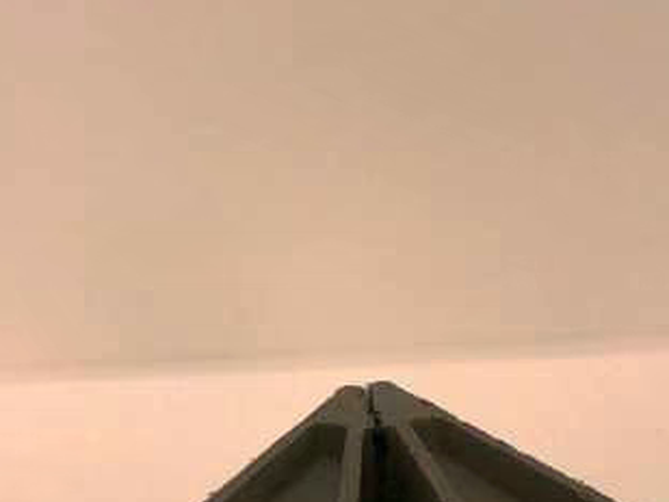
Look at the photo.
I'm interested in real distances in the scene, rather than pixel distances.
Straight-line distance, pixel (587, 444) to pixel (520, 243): 124mm.
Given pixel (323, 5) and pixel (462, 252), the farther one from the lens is pixel (462, 252).
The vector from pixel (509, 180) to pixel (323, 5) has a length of 148mm.
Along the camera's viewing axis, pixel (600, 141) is 533mm out.
